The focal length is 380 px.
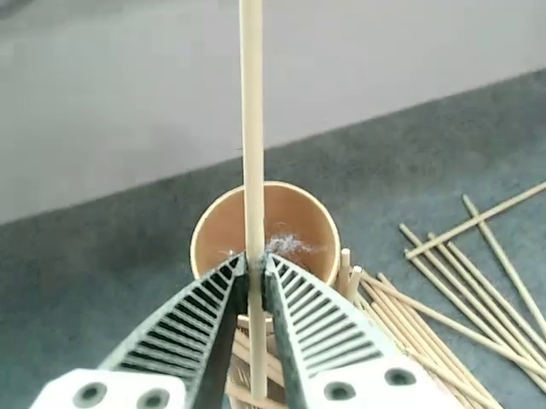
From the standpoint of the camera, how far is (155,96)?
0.36m

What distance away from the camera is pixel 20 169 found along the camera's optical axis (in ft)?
1.27

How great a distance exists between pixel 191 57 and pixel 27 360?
1.040ft

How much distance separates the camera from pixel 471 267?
344mm

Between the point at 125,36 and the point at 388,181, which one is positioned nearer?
the point at 125,36

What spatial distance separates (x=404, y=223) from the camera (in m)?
0.38

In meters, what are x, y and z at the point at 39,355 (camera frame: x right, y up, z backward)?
(-0.217, -0.140, -0.359)

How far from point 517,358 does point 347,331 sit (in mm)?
286

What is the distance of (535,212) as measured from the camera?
1.202 feet

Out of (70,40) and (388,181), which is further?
(388,181)

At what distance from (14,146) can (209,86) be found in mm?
192

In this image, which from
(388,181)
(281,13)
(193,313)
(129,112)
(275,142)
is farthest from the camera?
(275,142)

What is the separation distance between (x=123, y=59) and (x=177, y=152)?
0.12 metres

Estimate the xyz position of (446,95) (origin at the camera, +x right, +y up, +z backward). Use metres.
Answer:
(0.206, 0.131, -0.459)

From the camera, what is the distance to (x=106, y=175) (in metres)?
0.43

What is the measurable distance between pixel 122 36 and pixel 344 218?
0.836ft

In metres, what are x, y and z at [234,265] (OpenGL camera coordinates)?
(-0.013, -0.020, -0.129)

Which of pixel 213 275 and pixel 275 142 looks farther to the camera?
pixel 275 142

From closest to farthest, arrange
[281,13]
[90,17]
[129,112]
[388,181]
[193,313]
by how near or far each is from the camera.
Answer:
1. [193,313]
2. [90,17]
3. [281,13]
4. [129,112]
5. [388,181]

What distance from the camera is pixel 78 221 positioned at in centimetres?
43.3

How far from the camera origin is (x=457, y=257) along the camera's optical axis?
35.2 centimetres

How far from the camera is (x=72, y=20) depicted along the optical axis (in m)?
0.29

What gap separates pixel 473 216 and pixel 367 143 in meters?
0.13
